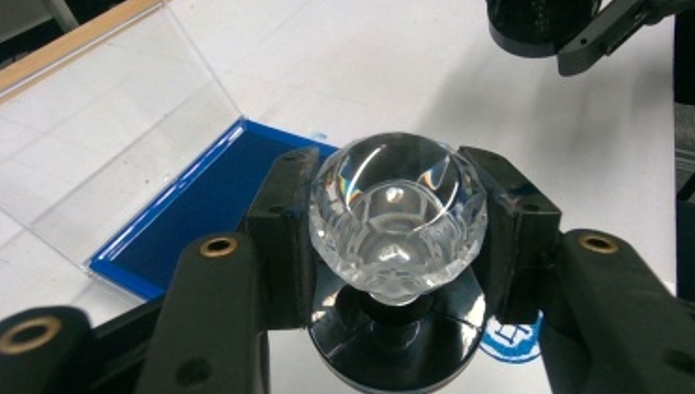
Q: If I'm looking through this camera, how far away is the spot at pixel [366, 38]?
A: 383 millimetres
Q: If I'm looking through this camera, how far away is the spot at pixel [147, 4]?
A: 495 millimetres
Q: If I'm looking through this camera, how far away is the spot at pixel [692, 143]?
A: 1160 millimetres
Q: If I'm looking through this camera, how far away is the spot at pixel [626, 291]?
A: 61 millimetres
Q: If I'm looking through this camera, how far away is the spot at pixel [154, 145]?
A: 304 millimetres
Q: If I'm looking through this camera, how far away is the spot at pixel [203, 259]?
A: 74 millimetres
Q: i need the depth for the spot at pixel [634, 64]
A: 325 millimetres
